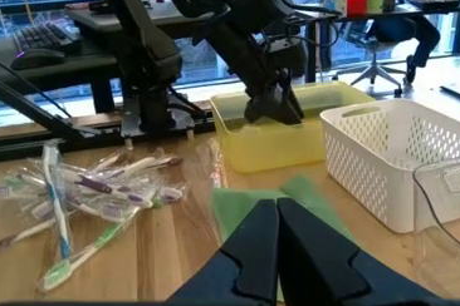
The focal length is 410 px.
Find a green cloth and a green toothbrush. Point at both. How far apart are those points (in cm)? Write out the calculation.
Green cloth: at (233, 201), depth: about 48.5 cm
Green toothbrush: at (60, 272), depth: about 40.6 cm
Gap in the image plane: about 18.1 cm
Depth gap = 48.5 - 40.6 = 7.9 cm
Straight-line distance = sqrt(gap in the image plane^2 + depth gap^2) = sqrt(18.1^2 + 7.9^2) = 19.7 cm
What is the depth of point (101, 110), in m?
1.103
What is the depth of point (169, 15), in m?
1.193
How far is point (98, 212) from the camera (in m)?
0.474
